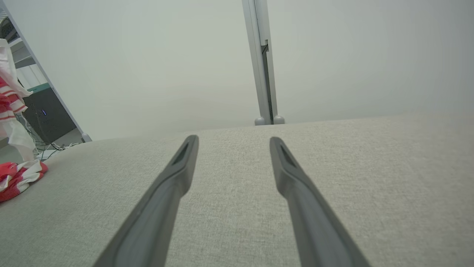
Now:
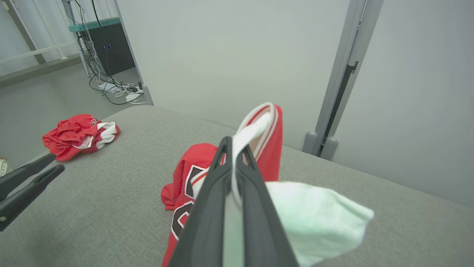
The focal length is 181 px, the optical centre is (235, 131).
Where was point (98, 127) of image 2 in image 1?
[18, 167]
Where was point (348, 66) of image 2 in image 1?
[261, 46]
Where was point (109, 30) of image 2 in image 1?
[40, 96]
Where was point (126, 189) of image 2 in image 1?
[51, 213]
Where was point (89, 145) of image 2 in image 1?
[5, 186]
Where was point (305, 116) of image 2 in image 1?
[247, 105]
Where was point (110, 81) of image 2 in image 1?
[50, 148]
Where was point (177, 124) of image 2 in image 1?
[115, 144]
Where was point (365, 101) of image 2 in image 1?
[287, 72]
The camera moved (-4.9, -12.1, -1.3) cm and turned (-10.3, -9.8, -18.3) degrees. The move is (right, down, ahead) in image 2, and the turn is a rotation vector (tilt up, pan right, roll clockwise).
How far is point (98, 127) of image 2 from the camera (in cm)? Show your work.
Match in image 1: (18, 167)
Lens distortion: too large to triangulate
Depth ~ 44.0 cm
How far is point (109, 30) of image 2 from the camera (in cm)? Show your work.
Match in image 1: (40, 96)
Lens distortion: too large to triangulate
Depth ~ 159.2 cm
